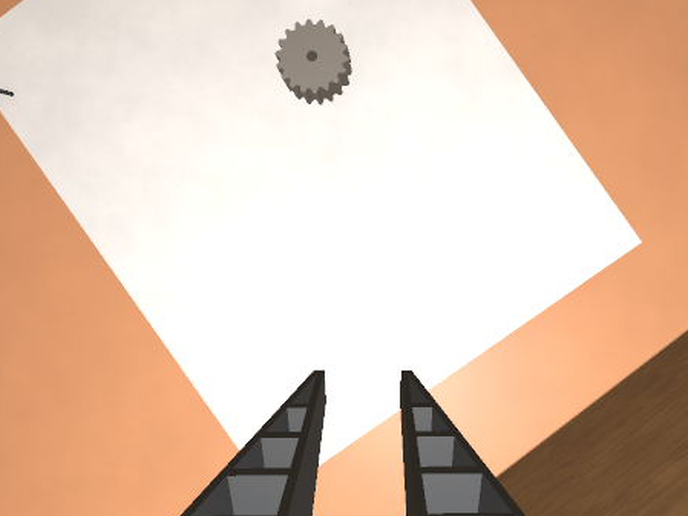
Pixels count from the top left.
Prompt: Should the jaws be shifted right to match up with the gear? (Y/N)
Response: N

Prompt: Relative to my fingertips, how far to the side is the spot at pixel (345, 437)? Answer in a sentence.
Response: The left/right displacement of the spot at pixel (345, 437) relative to the tool tip is 1.9 centimetres to the left.

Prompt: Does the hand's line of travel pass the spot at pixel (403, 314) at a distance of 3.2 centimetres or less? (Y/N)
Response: N

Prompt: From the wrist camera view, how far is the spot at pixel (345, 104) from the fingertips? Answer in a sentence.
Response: Distance from the claw tips to the spot at pixel (345, 104) is estimated at 23.7 centimetres.

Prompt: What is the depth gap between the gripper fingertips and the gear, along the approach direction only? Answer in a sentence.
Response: In the pointing direction, the distance still to close between the jaws and the gear is 21.6 centimetres.

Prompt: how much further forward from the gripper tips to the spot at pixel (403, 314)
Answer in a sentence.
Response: Projected onto the approach axis, the distance from the fingertips to the spot at pixel (403, 314) comes to 17.3 centimetres.

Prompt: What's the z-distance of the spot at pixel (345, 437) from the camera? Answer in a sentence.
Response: The image puts the spot at pixel (345, 437) at a depth of 32.2 centimetres.

